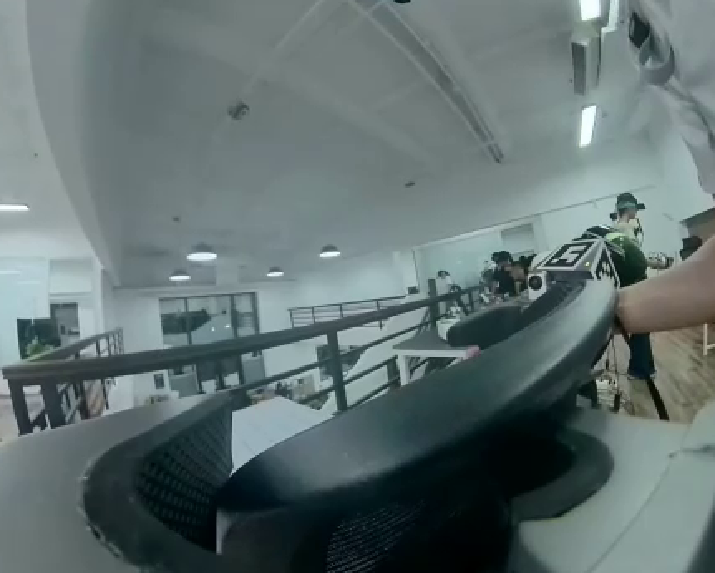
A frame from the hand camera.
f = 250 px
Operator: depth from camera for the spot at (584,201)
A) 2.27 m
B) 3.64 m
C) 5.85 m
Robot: B)
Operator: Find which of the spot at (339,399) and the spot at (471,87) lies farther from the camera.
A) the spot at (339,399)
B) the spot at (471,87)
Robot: B)
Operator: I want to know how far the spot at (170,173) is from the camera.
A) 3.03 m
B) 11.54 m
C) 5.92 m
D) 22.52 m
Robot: A)
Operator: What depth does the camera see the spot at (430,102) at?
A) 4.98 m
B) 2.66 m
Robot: B)
